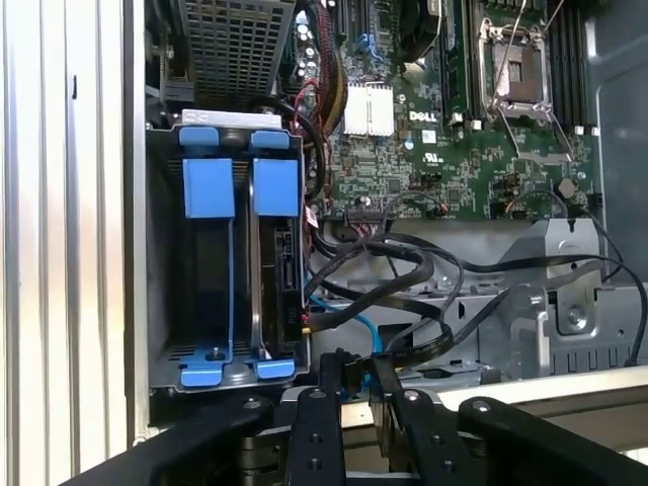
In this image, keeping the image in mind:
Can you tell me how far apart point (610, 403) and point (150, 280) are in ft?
0.787

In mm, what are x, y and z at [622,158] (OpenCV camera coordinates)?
(291, -87, 386)

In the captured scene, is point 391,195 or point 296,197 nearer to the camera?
point 296,197

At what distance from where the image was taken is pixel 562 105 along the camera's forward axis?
392mm

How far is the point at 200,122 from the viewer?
0.578 feet

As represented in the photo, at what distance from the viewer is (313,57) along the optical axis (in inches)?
13.15

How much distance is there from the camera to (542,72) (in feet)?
1.284

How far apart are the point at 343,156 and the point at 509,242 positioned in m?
0.187

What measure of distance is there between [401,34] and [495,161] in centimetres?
14.4

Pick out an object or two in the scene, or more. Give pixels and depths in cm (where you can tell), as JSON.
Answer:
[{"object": "dark perforated cage", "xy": [238, 46], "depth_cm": 21.5}, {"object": "thin blue wire", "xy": [371, 329]}, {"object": "disk", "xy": [286, 267], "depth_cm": 18.8}]

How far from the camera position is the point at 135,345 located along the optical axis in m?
0.157

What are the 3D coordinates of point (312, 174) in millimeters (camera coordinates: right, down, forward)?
(-8, -53, 287)

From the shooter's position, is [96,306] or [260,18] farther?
[96,306]

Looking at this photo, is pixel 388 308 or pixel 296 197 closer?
pixel 296 197

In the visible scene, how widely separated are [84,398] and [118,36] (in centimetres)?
27.9

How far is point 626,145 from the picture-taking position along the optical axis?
0.381 meters

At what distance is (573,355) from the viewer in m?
0.288

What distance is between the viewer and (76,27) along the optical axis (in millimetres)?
305
